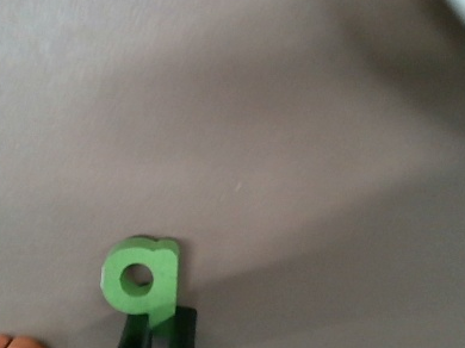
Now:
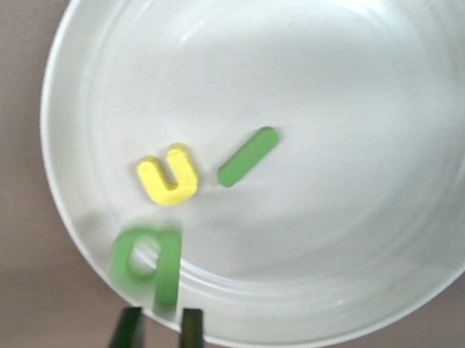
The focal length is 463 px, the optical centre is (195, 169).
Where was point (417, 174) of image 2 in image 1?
out of view
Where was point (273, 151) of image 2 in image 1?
out of view
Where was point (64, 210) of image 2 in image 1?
out of view
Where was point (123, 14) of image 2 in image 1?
out of view
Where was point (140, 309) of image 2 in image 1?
on the gripper
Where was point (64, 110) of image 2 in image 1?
out of view
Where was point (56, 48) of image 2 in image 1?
out of view
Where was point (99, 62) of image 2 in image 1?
out of view
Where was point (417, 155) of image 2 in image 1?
out of view
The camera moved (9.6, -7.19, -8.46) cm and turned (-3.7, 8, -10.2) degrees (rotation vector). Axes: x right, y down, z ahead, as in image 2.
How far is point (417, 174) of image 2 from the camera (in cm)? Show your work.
In image 1: out of view, so can't triangulate
Depth by eye ~ 20.8 cm
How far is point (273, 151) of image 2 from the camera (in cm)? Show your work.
In image 1: out of view, so can't triangulate
Depth by eye ~ 20.6 cm
